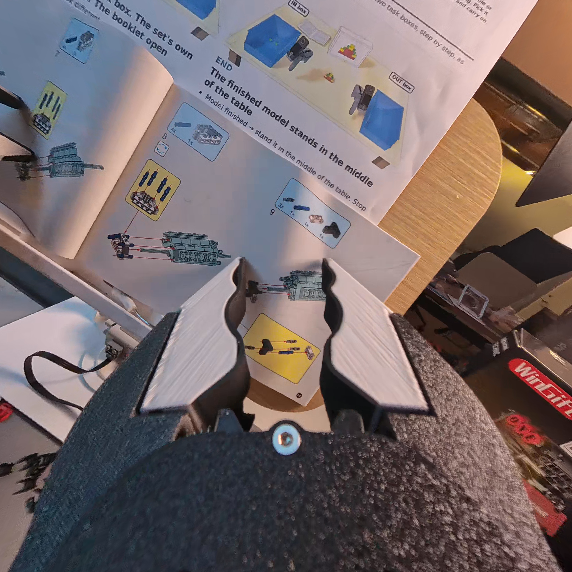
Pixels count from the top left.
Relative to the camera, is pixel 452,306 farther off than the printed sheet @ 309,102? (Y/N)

Y

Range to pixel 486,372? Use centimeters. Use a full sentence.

Pixel 486,372 sits 27.9 cm from the camera.

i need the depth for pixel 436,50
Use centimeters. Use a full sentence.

Pixel 436,50 is at a depth of 13.8 cm.

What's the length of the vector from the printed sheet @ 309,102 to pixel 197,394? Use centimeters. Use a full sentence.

The direct distance between the printed sheet @ 309,102 and pixel 197,394 works out to 16.1 cm.

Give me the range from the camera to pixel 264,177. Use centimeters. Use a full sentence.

The depth of pixel 264,177 is 14.1 cm.

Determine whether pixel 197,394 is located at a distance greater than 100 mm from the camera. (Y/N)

N

